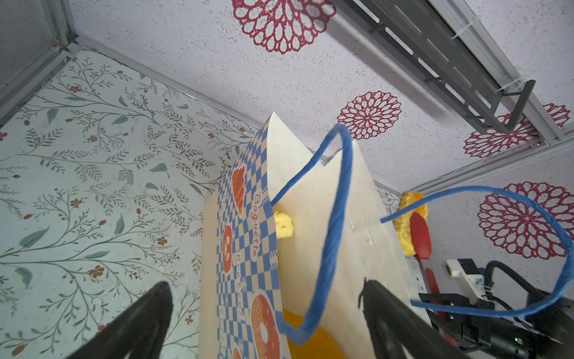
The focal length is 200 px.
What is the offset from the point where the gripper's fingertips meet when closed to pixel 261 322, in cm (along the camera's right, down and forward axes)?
(-0.5, 5.1, 5.8)

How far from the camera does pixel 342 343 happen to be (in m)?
0.251

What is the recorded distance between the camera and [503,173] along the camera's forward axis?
628 mm

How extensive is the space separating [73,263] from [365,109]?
671 mm

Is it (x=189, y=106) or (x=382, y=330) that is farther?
(x=189, y=106)

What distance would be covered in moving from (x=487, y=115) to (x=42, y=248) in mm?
785

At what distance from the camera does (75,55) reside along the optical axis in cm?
41.1

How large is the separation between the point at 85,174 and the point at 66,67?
0.730ft

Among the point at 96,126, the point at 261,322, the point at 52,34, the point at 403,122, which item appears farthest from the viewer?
the point at 403,122

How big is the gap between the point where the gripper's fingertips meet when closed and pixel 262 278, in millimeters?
70

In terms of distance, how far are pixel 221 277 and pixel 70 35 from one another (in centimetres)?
56.6

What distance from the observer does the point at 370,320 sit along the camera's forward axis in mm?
90

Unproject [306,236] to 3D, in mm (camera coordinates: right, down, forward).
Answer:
(60, 90, 331)

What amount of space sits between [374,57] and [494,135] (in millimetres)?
471

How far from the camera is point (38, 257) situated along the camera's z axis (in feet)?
0.881

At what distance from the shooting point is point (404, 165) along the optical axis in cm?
73.2

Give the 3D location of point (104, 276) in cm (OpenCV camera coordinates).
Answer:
(-24.1, 13.4, 29.3)

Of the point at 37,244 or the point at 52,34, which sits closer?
the point at 37,244

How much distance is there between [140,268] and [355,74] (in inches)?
22.41

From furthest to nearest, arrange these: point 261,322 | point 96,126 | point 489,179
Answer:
1. point 489,179
2. point 96,126
3. point 261,322

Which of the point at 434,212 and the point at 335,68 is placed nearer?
the point at 335,68

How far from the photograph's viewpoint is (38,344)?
0.239m

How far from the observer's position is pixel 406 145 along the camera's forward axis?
648mm

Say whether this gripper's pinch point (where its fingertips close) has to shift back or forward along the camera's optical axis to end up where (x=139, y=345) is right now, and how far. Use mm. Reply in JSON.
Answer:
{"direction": "back", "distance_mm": 22}

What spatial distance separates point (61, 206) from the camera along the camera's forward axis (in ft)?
0.987

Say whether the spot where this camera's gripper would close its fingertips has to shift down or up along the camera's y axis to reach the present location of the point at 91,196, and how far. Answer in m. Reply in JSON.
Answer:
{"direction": "up", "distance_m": 0.024}

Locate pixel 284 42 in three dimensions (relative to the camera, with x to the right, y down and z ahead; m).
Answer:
(0.030, -0.273, 0.430)
